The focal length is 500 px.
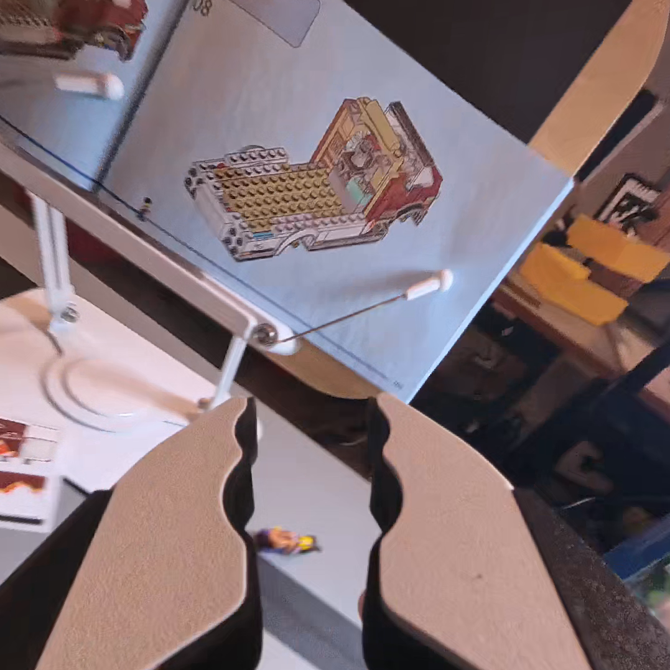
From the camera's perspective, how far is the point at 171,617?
6.2 centimetres

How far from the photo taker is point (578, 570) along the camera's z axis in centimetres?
7.3

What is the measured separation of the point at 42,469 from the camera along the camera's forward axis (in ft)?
0.960

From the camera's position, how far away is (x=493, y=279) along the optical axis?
256mm

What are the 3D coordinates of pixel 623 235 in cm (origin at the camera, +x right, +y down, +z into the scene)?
(109.0, -33.8, 206.8)

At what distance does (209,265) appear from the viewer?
0.254 meters

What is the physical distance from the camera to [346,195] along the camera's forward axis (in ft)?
0.826

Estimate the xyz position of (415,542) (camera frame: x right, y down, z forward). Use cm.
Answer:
(1.3, 3.5, 7.8)

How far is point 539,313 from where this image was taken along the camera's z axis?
1.430 meters

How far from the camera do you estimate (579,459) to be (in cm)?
202.5

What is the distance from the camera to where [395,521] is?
0.083 meters

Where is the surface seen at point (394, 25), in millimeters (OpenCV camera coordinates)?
(25, -127, 248)

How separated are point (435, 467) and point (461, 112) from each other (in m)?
0.196
